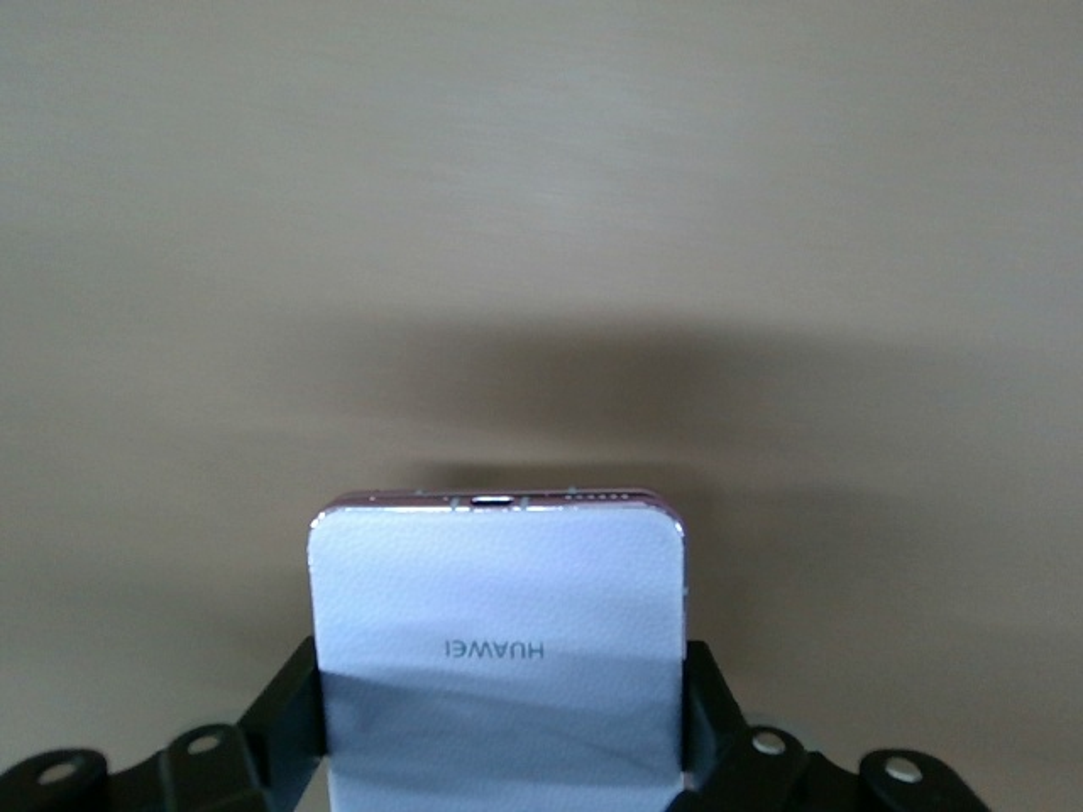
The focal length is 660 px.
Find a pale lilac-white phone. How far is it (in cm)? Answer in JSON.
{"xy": [501, 630], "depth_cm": 12.5}
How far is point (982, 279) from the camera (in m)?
0.171
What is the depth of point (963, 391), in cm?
17.8
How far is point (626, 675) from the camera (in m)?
0.125
